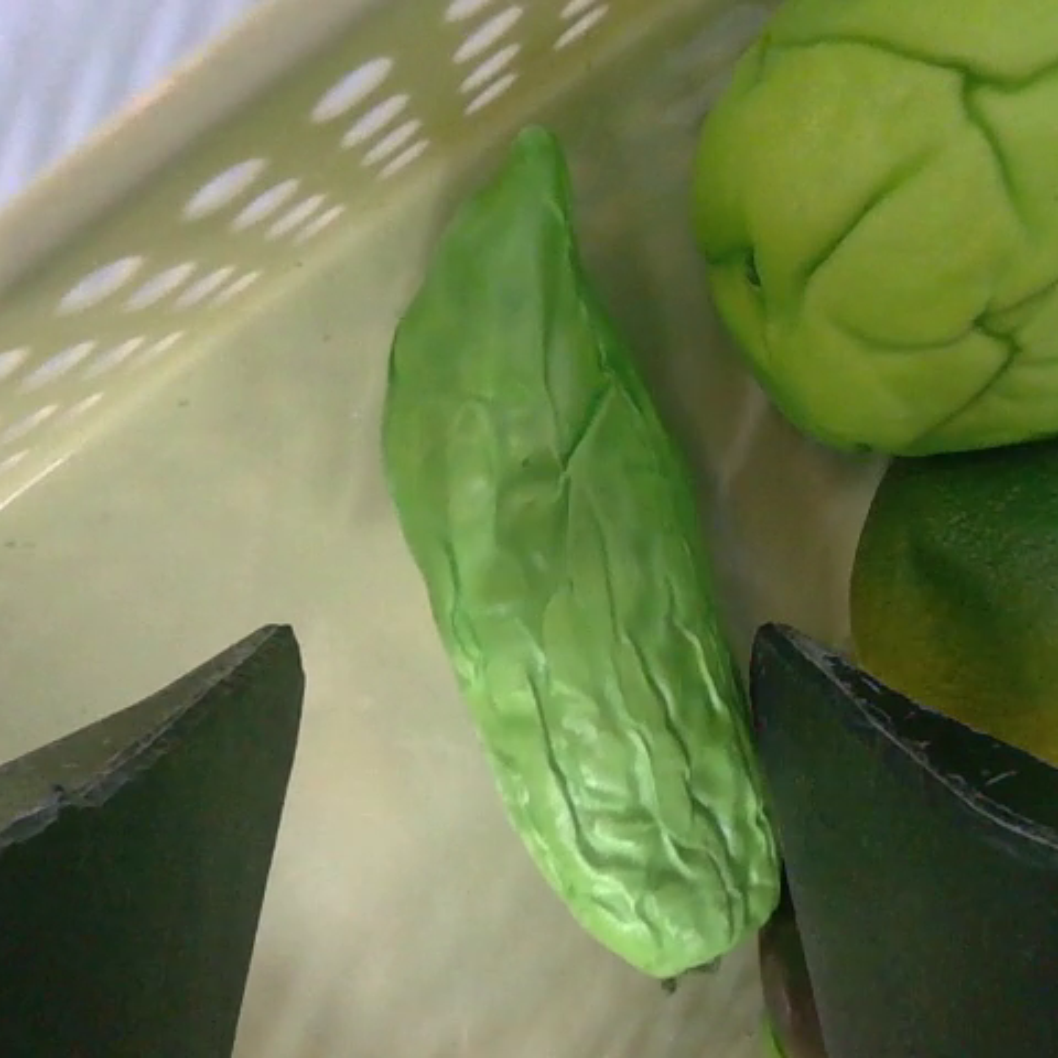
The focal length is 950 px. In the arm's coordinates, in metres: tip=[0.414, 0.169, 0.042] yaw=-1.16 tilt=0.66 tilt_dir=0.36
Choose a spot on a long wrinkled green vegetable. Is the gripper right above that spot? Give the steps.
Long wrinkled green vegetable: at (569, 576)
Where the gripper would land: (524, 641)
Gap right in the picture ≈ 0.006 m
Gap up in the picture ≈ 0.016 m
Picture right, in the arm's axes = (cos(yaw), sin(yaw)) = (cos(-1.16), sin(-1.16)) = (0.399, -0.917)
Picture up, in the arm's axes = (-sin(yaw), cos(yaw)) = (0.917, 0.399)
Move = gap right × picture right + gap up × picture up = 0.006 × (0.399, -0.917) + 0.016 × (0.917, 0.399) = (0.017, 0.001) m
Target = tip + move = (0.414, 0.169) + (0.017, 0.001) = (0.431, 0.170) m
Distance to move = √(0.017² + 0.001²) = 0.017 m
Lined up (within 0.02 m)? 0.017 < 0.02, so yes
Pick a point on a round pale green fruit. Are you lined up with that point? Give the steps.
Round pale green fruit: at (1008, 199)
Where the gripper would land: (524, 641)
Gap right in the picture ≈ 0.046 m
Gap up in the picture ≈ 0.061 m
Picture right, in the arm's axes = (cos(yaw), sin(yaw)) = (cos(-1.16), sin(-1.16)) = (0.399, -0.917)
Picture up, in the arm's axes = (-sin(yaw), cos(yaw)) = (0.917, 0.399)
Move = gap right × picture right + gap up × picture up = 0.046 × (0.399, -0.917) + 0.061 × (0.917, 0.399) = (0.074, -0.018) m
Target = tip + move = (0.414, 0.169) + (0.074, -0.018) = (0.488, 0.151) m
Distance to move = √(0.074² + (-0.018)²) = 0.076 m
Lined up (within 0.02 m)? 0.076 ≥ 0.02, so no
